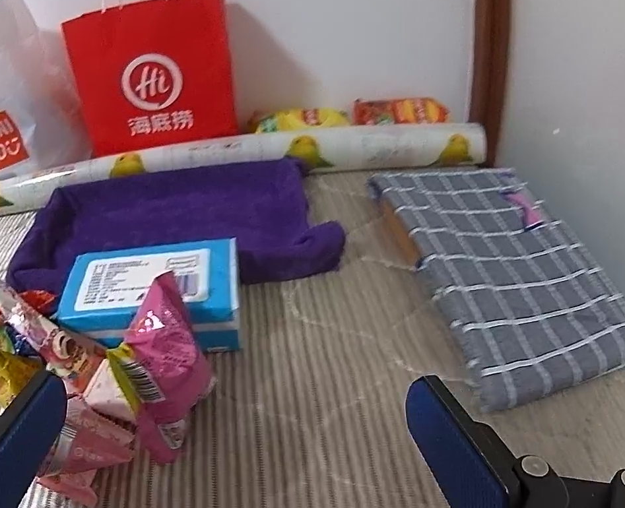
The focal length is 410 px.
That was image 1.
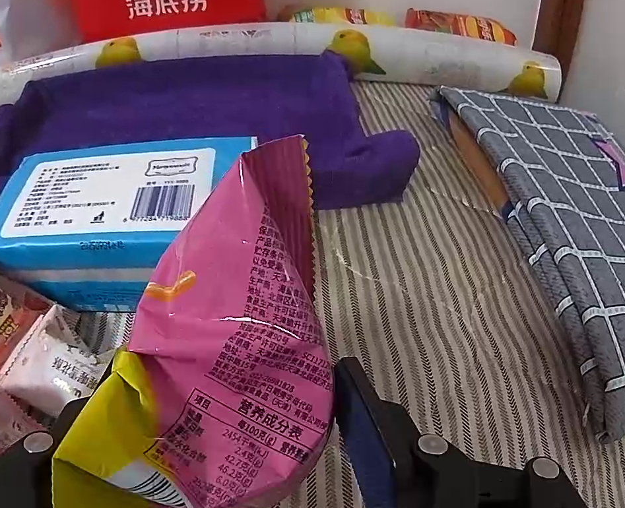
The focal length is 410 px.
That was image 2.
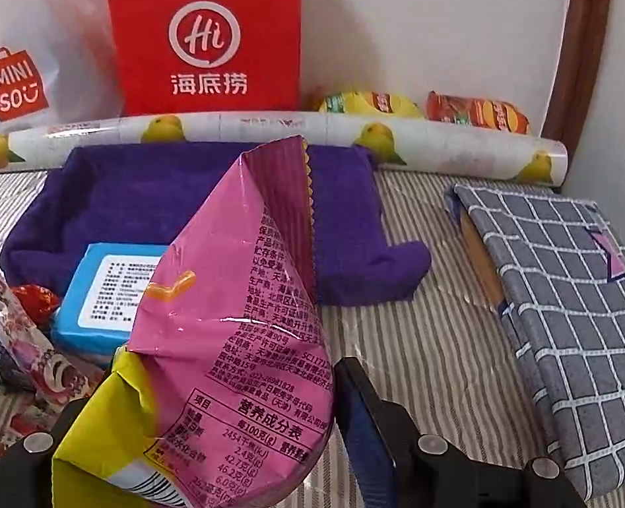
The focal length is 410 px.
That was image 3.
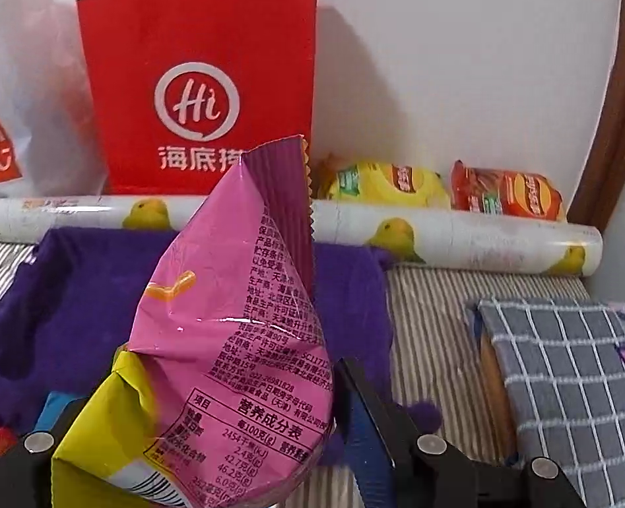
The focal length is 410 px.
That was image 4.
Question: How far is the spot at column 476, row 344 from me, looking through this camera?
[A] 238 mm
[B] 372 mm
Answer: B

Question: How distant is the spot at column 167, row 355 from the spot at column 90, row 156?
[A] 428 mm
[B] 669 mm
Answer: A

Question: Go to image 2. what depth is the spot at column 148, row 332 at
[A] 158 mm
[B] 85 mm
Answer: B

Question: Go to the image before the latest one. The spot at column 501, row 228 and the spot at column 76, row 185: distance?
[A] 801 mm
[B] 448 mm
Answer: B

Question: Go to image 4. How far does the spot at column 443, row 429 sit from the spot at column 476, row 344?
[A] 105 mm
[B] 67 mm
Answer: A

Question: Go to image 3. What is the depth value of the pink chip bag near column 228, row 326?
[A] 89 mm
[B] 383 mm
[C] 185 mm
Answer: A

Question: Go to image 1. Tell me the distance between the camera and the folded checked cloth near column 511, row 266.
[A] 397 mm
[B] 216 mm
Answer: A

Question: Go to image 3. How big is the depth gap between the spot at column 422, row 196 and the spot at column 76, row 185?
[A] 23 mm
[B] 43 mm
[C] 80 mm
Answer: C

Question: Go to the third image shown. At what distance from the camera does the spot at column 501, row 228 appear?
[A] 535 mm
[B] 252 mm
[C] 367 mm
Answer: C

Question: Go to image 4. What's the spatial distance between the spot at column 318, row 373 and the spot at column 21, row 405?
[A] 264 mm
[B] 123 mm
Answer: A

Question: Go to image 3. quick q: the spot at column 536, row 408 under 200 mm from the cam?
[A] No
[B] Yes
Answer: A

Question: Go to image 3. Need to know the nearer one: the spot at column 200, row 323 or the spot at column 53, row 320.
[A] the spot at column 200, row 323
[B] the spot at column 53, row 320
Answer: A

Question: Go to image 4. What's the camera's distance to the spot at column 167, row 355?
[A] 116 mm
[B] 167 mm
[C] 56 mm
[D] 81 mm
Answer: D

